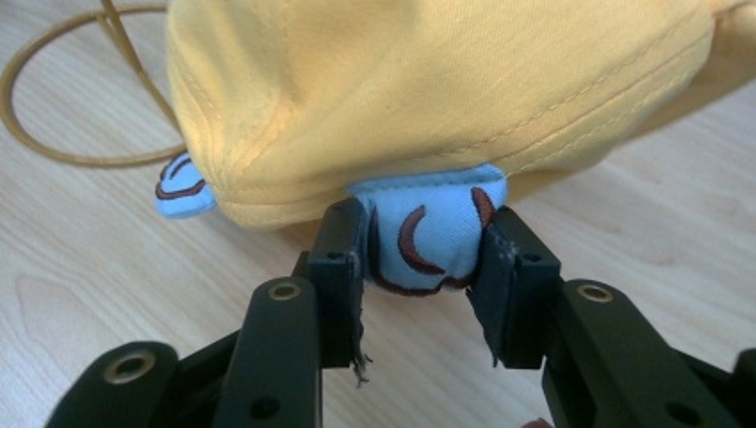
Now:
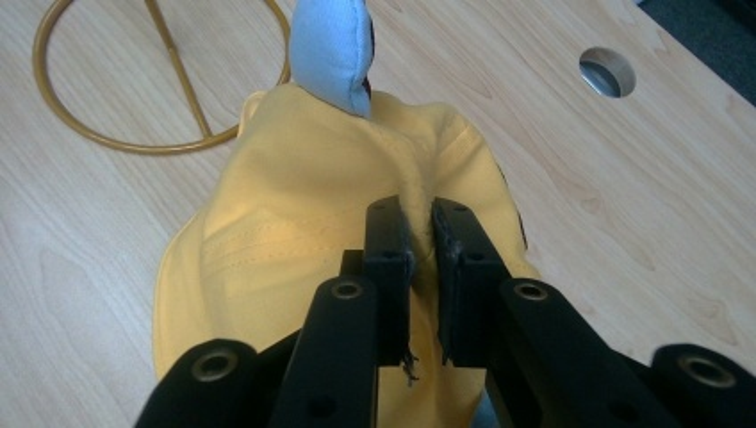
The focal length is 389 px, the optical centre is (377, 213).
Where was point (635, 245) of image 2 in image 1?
[635, 164]
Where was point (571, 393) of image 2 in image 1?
on the gripper
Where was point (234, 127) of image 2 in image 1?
hidden
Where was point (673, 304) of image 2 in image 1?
[692, 209]
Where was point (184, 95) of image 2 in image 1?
[160, 111]
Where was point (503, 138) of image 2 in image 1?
hidden
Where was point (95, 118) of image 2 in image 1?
[68, 144]
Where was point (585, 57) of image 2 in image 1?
hidden
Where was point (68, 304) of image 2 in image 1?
[53, 327]
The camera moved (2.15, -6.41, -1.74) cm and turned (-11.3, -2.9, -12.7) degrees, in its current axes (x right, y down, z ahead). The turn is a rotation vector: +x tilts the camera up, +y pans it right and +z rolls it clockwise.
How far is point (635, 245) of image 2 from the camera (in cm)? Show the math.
Same point in image 1: (635, 164)
Lens distortion: small
With the camera's turn undone = (635, 164) rotated by (11.3, 2.9, 12.7) degrees = (687, 146)
Disparity in y = 146 − 245 = -99 px
Pixels from centre = 146 − 213 = -67 px
Depth = (focal length × move down − pixels from centre × move ahead) / disparity = (389 × (-6.41) − (-67) × (-1.74)) / (-99) = (-2493.49 − 116.58) / (-99) = -2610.07 / (-99) = 26.4 cm
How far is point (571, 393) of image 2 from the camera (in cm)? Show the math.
Same point in image 1: it moves with the camera, so can't triangulate
Depth ≈ 5.0 cm
